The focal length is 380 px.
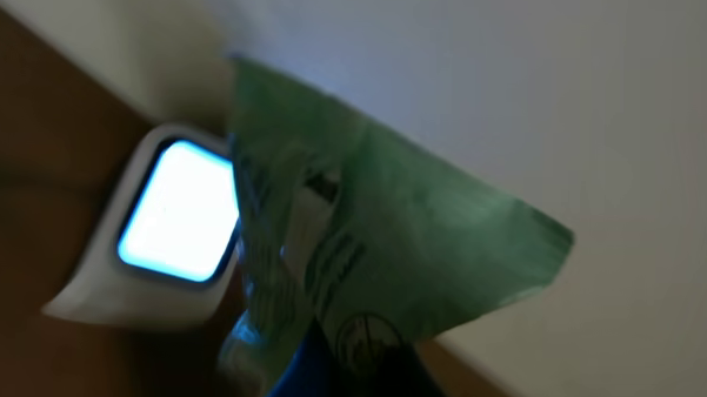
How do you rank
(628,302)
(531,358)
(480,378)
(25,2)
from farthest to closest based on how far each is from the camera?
1. (480,378)
2. (531,358)
3. (628,302)
4. (25,2)

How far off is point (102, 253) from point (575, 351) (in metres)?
0.534

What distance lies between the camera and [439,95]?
0.793 ft

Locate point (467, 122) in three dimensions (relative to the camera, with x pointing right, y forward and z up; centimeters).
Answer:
(7.6, 25.2, 5.0)

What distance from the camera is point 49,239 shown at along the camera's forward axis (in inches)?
9.81

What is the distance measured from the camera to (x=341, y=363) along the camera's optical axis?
0.076 m

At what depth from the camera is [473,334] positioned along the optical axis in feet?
1.729

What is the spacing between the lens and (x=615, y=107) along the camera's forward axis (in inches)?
8.73

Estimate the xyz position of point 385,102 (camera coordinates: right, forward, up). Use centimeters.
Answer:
(2.1, 25.4, 6.4)

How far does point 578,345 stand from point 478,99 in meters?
0.392

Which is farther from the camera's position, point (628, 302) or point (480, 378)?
point (480, 378)

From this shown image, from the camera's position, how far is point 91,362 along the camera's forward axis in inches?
9.84

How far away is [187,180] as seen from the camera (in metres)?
0.244

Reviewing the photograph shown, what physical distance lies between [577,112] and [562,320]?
0.967 feet

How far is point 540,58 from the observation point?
0.689 feet

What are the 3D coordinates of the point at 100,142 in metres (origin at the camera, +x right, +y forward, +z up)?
(-0.192, 0.285, 0.043)

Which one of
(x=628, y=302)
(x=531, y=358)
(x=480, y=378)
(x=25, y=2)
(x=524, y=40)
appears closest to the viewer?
(x=524, y=40)

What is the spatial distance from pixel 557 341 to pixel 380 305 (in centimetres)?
49.2

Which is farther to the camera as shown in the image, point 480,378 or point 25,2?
point 480,378

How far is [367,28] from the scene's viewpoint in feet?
0.717

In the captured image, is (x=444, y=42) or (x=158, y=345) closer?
(x=444, y=42)

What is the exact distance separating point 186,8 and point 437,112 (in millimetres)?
171

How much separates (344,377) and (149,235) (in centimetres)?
19.7
